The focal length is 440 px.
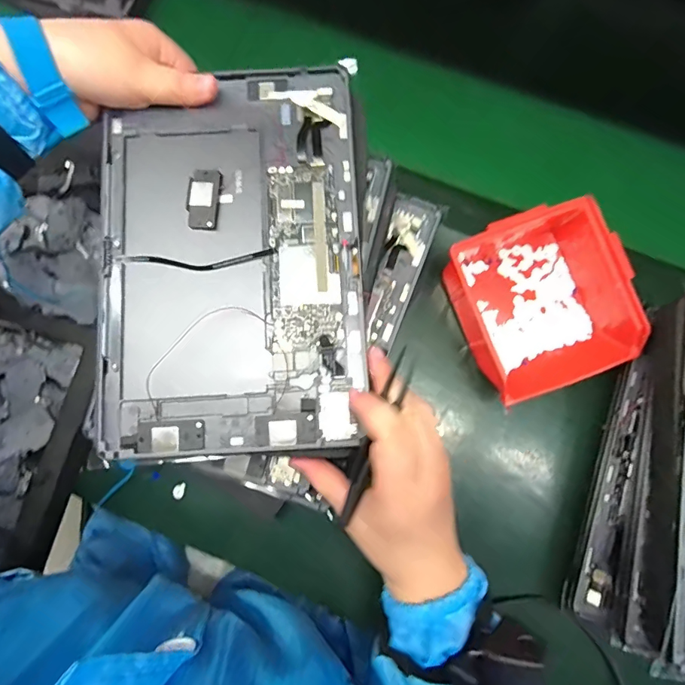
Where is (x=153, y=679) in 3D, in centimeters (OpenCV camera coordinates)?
(-8.2, 14.6, 19.1)

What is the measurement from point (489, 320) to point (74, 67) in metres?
0.353

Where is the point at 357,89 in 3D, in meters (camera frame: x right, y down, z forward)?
(0.015, -0.238, 0.415)

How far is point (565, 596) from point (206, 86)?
0.453 metres

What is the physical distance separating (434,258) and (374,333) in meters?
0.098

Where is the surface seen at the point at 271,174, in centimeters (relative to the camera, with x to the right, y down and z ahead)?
(-4.8, -11.3, 29.6)

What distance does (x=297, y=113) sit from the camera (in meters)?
0.304

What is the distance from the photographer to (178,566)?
43.9 centimetres

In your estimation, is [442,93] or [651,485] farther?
[442,93]

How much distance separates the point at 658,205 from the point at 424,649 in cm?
41.7

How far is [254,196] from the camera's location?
29.6cm

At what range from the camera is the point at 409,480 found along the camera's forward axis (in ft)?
0.774

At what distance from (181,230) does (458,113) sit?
0.990 ft

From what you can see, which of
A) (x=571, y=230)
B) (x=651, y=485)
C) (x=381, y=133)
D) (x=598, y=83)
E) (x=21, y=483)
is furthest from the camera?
(x=598, y=83)

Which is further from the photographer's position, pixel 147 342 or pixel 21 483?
pixel 21 483

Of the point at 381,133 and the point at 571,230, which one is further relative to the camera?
the point at 381,133

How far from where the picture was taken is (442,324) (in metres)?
0.397

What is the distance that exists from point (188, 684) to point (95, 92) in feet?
1.119

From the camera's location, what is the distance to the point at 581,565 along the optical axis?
1.127ft

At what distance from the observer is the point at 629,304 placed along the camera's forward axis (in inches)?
13.25

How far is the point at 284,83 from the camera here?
1.002 feet

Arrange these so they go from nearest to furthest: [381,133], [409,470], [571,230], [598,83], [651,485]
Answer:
1. [409,470]
2. [651,485]
3. [571,230]
4. [381,133]
5. [598,83]

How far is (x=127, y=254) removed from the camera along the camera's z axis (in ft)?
0.956
